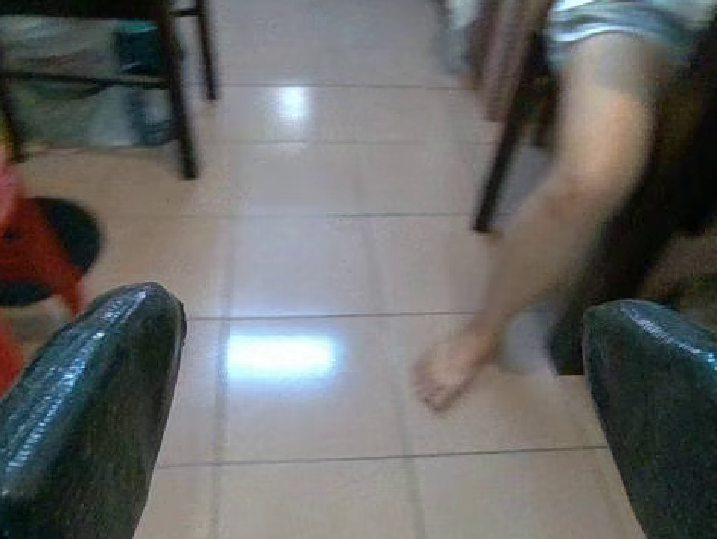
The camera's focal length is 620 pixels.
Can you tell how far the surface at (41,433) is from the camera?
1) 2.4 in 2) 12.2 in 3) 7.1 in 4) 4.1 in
1
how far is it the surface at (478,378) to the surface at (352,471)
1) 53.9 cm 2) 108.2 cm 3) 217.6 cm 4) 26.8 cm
4
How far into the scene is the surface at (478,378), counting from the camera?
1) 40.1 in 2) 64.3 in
1
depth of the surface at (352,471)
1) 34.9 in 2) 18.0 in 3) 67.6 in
1
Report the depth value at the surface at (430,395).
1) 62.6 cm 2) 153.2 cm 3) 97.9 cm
3
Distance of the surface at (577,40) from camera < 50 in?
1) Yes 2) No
1
